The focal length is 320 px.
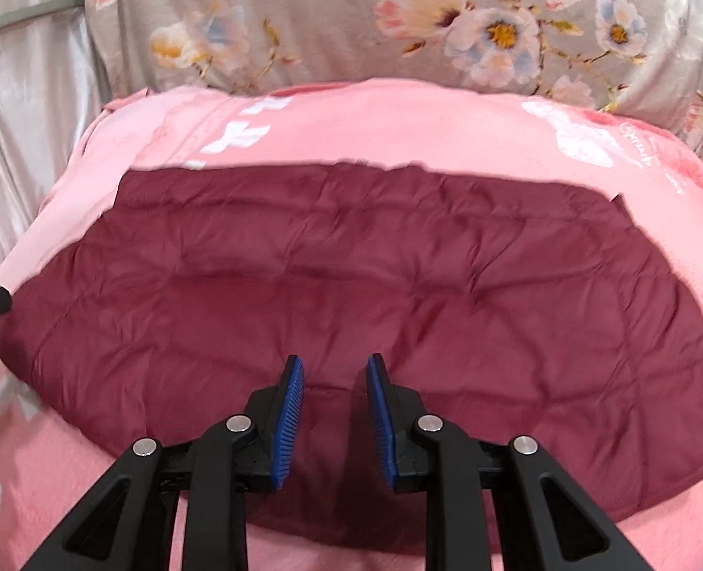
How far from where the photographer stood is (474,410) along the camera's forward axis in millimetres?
112

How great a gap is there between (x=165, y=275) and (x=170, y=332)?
0.167 ft

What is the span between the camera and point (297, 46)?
1.693 ft

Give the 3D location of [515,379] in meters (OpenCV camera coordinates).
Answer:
(0.072, 0.041, 0.121)

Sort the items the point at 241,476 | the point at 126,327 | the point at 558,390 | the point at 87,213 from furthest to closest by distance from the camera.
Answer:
the point at 87,213 → the point at 126,327 → the point at 558,390 → the point at 241,476

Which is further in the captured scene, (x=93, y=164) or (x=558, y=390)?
(x=93, y=164)

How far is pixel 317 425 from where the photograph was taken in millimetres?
114

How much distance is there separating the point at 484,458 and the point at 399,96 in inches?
22.83

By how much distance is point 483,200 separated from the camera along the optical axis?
0.667 ft

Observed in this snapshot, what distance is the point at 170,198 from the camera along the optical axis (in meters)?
0.228

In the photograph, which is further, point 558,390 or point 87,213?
point 87,213

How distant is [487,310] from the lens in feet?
0.479

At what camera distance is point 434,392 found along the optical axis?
120 mm

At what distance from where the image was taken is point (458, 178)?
0.223m

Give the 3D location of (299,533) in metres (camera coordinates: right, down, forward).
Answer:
(-0.018, 0.092, 0.091)

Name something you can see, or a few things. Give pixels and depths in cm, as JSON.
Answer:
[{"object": "pink blanket", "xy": [387, 121], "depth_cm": 44.3}, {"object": "dark maroon quilted garment", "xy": [361, 281], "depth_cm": 16.5}, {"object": "grey floral cover", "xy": [387, 18], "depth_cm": 44.2}]

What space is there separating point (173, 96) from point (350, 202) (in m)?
0.612

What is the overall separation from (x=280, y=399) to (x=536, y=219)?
19.3 cm
